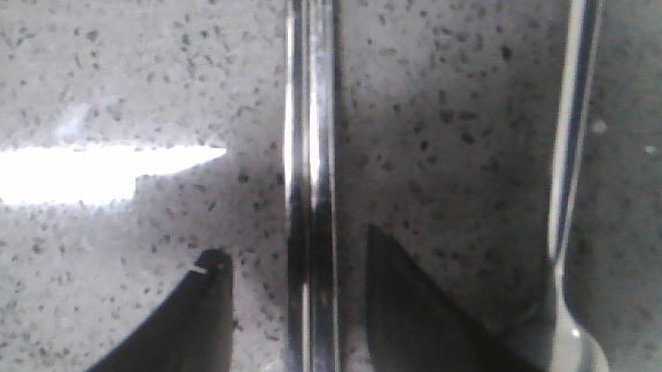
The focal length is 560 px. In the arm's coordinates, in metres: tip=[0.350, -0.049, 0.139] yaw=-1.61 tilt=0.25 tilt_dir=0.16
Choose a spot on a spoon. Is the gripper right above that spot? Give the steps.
Spoon: pixel (551, 341)
Going straight down, the gripper lands at: (308, 255)
Offset right in the image ≈ 0.058 m
Offset up in the image ≈ -0.022 m
Image right, in the arm's axes = (cos(yaw), sin(yaw)) = (cos(-1.61), sin(-1.61)) = (-0.039, -0.999)
Image up, in the arm's axes = (-sin(yaw), cos(yaw)) = (0.999, -0.039)
Move = offset right × image right + offset up × image up = 0.058 × (-0.039, -0.999) + (-0.022) × (0.999, -0.039) = (-0.024, -0.057) m
Target = tip + move = (0.350, -0.049) + (-0.024, -0.057) = (0.326, -0.106) m
Distance to move = √((-0.024)² + (-0.057)²) = 0.062 m
Lined up (within 0.02 m)? 0.062 ≥ 0.02, so no
